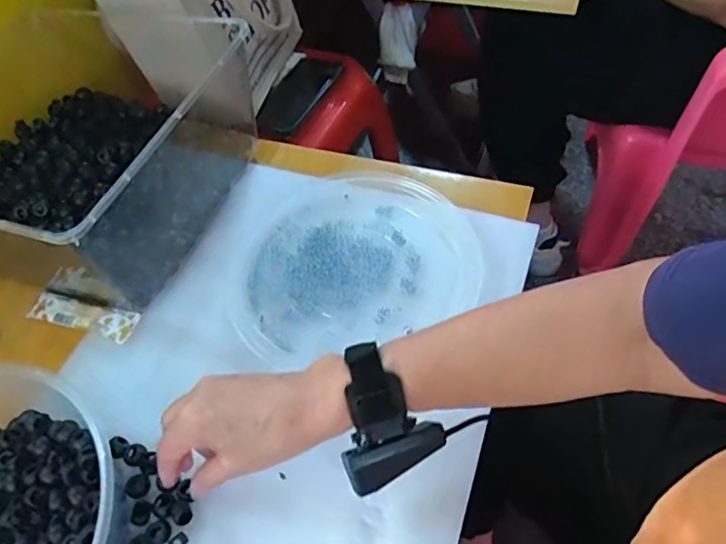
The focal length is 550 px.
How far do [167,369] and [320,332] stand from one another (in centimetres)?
14.8

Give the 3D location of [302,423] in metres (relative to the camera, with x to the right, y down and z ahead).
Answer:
(-0.040, 0.101, 0.367)

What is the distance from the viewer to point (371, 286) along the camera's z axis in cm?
54.0

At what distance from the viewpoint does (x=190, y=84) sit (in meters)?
0.713

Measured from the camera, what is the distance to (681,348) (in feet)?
1.024

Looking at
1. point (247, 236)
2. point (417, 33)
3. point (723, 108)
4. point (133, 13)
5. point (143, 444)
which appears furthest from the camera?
point (417, 33)

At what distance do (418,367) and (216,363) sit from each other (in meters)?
0.223

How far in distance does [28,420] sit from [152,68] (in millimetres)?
467

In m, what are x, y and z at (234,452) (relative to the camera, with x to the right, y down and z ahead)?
(-0.088, 0.123, 0.376)

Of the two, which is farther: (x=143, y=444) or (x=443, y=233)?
(x=443, y=233)

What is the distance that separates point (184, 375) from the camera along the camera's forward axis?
1.670 ft

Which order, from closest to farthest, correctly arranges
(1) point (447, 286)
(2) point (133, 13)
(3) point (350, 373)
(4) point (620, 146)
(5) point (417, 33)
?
(3) point (350, 373)
(1) point (447, 286)
(2) point (133, 13)
(4) point (620, 146)
(5) point (417, 33)

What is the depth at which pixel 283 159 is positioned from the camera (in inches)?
26.24

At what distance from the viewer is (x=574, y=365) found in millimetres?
361

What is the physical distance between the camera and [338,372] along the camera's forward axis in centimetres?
36.8

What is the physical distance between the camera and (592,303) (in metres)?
0.346

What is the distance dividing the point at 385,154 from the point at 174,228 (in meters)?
0.461

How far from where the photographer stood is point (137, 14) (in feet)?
2.161

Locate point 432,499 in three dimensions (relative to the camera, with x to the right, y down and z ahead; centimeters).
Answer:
(5.4, 17.8, 43.2)

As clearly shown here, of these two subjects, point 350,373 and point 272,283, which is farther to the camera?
point 272,283

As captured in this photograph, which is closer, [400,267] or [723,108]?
[400,267]

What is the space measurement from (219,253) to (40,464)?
0.825ft

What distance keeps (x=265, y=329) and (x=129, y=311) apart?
0.140m
